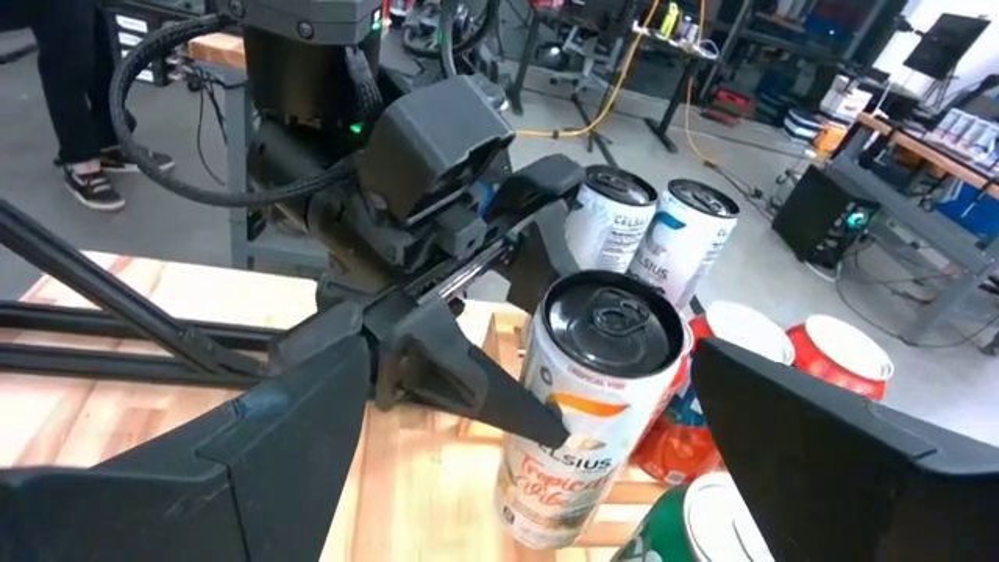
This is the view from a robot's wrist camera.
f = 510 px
Operator: Vertical misalignment, gripper frame, to the green can @ (698, 528): how much and which way? No need to be exact.
Robot: Down by 10cm.
Operator: From the fingertips, how far forward (along the gripper axis) is the green can @ (698, 528)? No need to be exact.
Robot: 5cm.
Operator: How long is a straight line from the fingertips to the red-and-white can @ (837, 353)? No need to be exact.
Robot: 28cm.
Operator: How far should you strafe to line up with the silver can @ (612, 211)? No need to be exact.
Robot: Right by 6cm.
Operator: How far left or right should I steer the arm to line up with the green can @ (698, 528)? No need to be exact.
Robot: Right by 6cm.
